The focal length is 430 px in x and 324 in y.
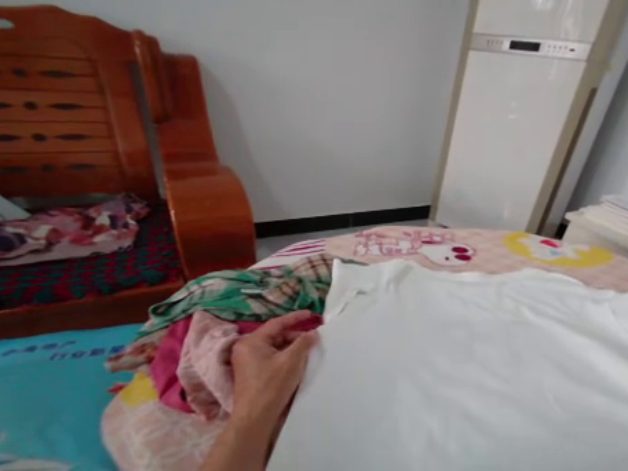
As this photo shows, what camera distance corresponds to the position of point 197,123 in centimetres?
140.2

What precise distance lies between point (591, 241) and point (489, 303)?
0.714m

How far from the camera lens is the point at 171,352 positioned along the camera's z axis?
0.518 m

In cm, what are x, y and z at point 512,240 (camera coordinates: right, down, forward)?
(41.4, 1.5, 83.5)

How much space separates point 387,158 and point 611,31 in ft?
3.248

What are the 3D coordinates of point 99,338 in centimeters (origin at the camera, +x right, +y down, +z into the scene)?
(-30.2, 20.2, 74.4)

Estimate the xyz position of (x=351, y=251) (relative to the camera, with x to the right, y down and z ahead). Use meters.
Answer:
(0.076, 0.040, 0.820)

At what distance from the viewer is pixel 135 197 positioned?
140.2 cm

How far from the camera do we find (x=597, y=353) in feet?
1.617

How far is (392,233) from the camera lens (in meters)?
0.876

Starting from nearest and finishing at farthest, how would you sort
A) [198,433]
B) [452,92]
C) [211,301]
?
[198,433] < [211,301] < [452,92]

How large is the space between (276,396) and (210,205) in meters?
0.672

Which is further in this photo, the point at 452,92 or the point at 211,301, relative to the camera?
the point at 452,92

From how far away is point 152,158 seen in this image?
134.9cm

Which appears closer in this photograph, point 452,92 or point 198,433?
point 198,433

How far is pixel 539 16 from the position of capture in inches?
56.83

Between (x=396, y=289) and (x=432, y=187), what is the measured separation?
1220mm

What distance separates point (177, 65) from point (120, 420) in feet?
3.906

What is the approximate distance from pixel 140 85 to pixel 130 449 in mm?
1163

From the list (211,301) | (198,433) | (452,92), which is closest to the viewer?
(198,433)

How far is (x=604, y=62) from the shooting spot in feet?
3.599

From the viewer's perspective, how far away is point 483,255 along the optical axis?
2.561 ft
